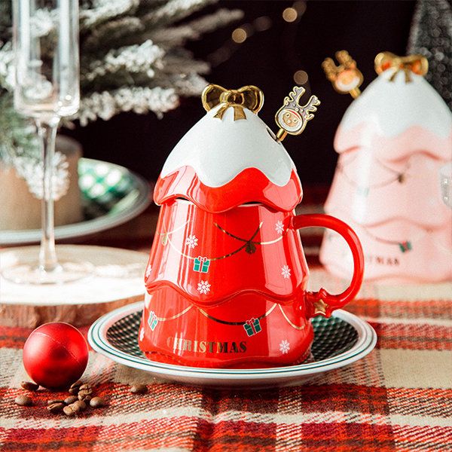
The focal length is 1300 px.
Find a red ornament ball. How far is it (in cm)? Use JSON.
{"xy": [55, 355], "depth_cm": 73.5}
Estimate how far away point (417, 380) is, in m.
0.76
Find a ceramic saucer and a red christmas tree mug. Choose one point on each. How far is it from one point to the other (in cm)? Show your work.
Ceramic saucer: at (325, 352), depth ~ 77.3 cm
Red christmas tree mug: at (236, 245), depth ~ 72.4 cm
Difference in the image plane ~ 8.4 cm
Depth difference = 77.3 - 72.4 = 4.9 cm
Total distance = sqrt(difference in the image plane**2 + depth difference**2) = sqrt(8.4**2 + 4.9**2) = 9.7 cm
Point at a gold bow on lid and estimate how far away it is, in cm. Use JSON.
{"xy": [233, 100], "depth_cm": 73.3}
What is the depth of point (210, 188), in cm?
71.7
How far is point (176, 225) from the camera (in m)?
0.73
